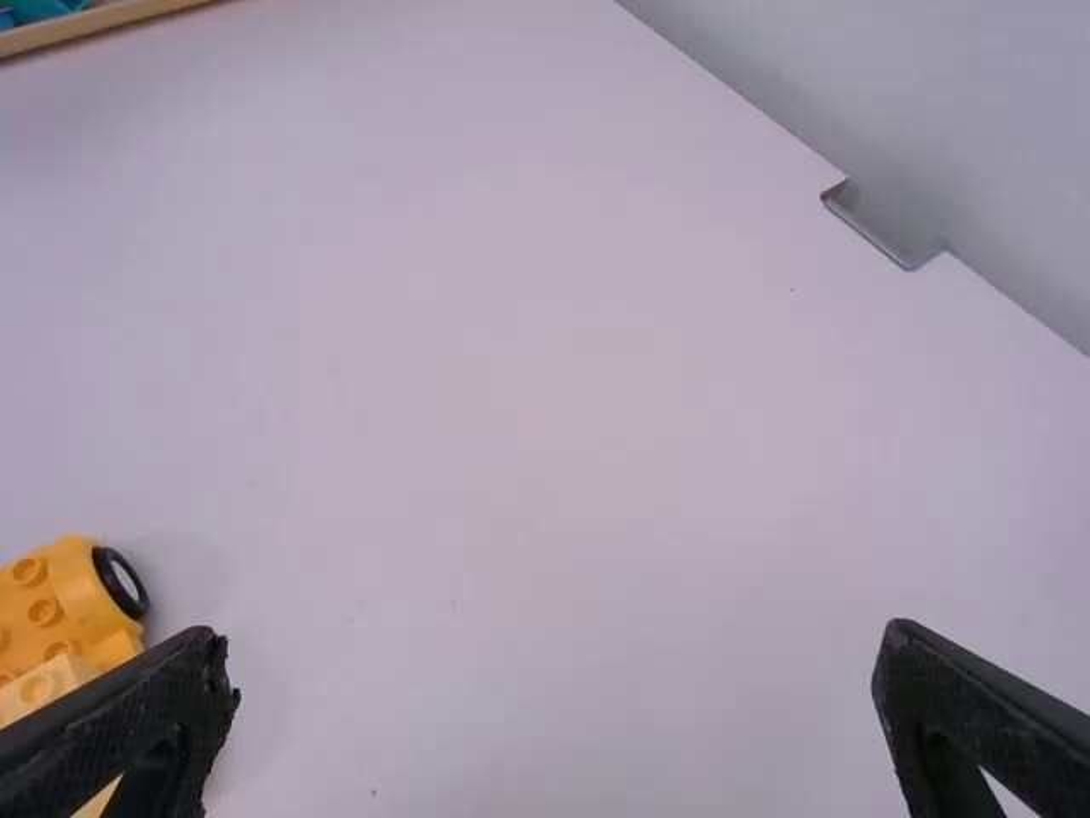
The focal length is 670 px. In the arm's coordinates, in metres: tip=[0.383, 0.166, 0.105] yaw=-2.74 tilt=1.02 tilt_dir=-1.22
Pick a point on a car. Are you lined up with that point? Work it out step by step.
Car: at (67, 600)
Going straight down, the gripper lands at: (521, 759)
Gap right in the image ≈ -0.140 m
Gap up in the image ≈ 0.040 m
Image right, in the arm's axes = (cos(yaw), sin(yaw)) = (cos(-2.74), sin(-2.74)) = (-0.920, -0.391)
Image up, in the arm's axes = (-sin(yaw), cos(yaw)) = (0.391, -0.920)
Move = gap right × image right + gap up × image up = -0.140 × (-0.920, -0.391) + 0.040 × (0.391, -0.920) = (0.144, 0.018) m
Goal = tip + move = (0.383, 0.166) + (0.144, 0.018) = (0.527, 0.184) m
Distance to move = √(0.144² + 0.018²) = 0.145 m
Lined up (within 0.02 m)? 0.145 ≥ 0.02, so no
